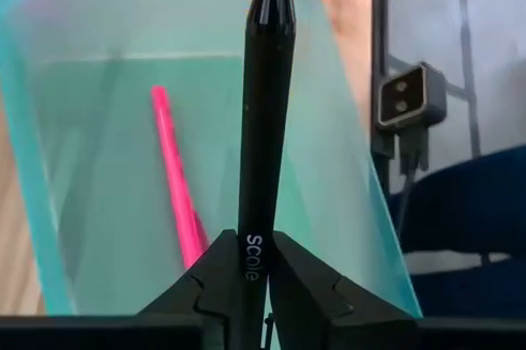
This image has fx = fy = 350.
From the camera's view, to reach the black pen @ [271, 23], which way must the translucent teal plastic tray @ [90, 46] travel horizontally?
right
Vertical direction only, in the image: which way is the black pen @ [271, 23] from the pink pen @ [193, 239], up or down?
up
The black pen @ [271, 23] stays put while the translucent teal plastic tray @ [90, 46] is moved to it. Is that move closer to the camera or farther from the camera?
closer
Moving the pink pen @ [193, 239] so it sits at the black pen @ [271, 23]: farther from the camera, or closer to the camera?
closer
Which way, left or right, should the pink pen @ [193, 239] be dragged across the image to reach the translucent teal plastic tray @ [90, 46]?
left
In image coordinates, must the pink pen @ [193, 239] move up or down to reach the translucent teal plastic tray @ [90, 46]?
up
